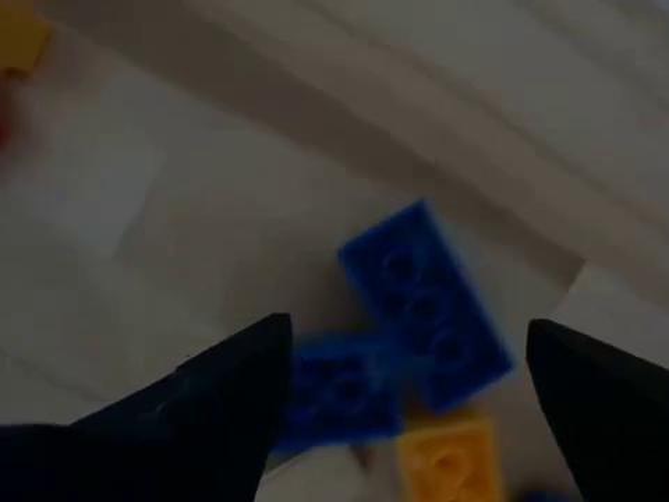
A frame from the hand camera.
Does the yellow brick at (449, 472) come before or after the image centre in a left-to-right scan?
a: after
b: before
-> a
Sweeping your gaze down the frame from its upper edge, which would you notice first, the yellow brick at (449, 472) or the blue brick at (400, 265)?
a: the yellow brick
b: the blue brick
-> b
